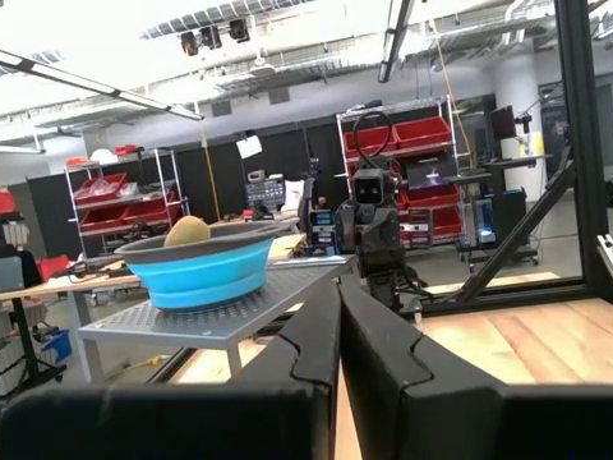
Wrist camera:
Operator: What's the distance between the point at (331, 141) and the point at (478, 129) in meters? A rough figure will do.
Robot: roughly 1.6 m
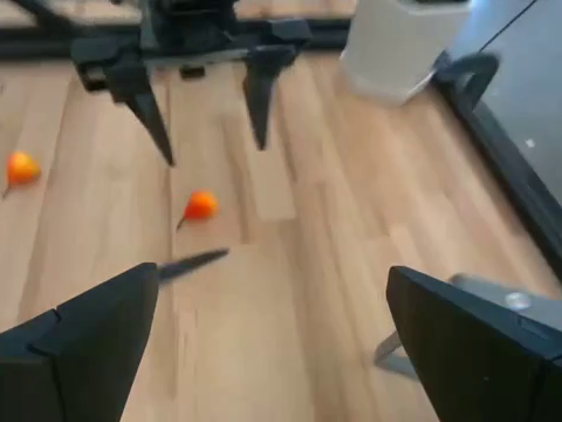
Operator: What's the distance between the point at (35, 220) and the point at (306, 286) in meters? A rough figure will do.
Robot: roughly 0.3 m
